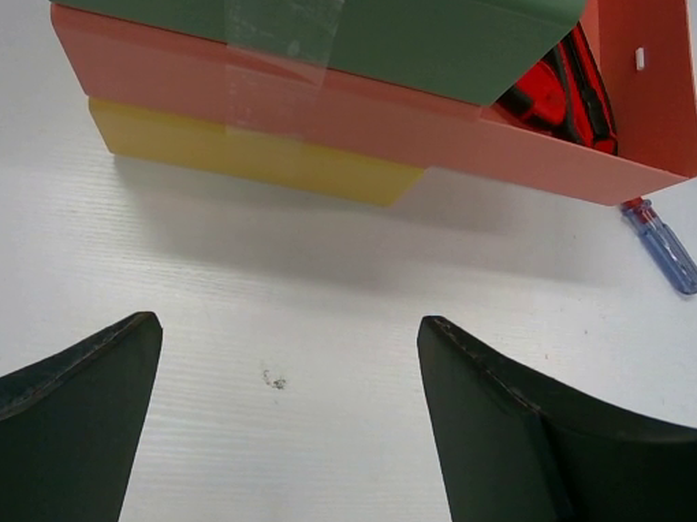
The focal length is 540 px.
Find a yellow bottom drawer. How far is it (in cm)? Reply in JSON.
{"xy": [179, 140], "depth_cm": 32.1}
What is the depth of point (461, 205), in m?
0.40
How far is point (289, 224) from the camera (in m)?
0.37
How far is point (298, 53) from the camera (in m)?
0.22
